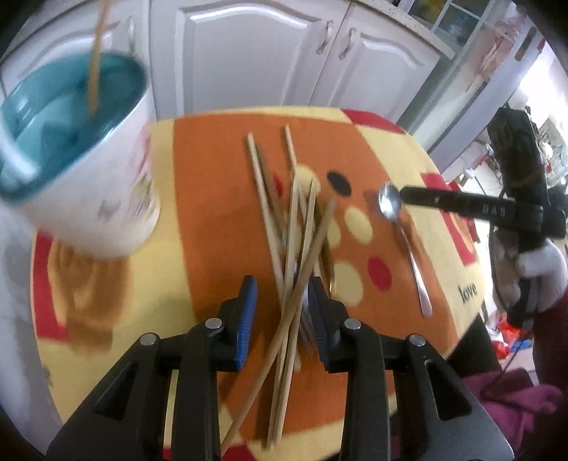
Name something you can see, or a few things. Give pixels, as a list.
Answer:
- floral cup (81,170)

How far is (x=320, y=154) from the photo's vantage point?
25.1 cm

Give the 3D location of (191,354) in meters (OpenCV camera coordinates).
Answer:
(-0.030, 0.041, 0.061)

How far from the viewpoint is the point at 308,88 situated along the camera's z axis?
1.758ft

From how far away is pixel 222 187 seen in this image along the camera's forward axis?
0.654 ft

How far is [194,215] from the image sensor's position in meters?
0.180

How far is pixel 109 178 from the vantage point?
8.0 centimetres

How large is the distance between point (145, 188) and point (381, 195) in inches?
9.12

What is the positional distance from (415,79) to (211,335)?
92.6 centimetres

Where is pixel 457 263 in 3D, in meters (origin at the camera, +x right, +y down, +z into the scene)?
(0.247, 0.044, 0.233)

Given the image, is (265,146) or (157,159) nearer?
(157,159)

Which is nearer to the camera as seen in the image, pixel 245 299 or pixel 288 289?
pixel 245 299

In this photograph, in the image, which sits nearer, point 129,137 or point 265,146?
point 129,137

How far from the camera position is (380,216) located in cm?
23.0

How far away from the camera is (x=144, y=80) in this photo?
8.2 cm

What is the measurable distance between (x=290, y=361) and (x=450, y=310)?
8.20 inches

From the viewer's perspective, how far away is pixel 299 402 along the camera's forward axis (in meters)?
0.131

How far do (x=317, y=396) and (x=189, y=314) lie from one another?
11.9cm
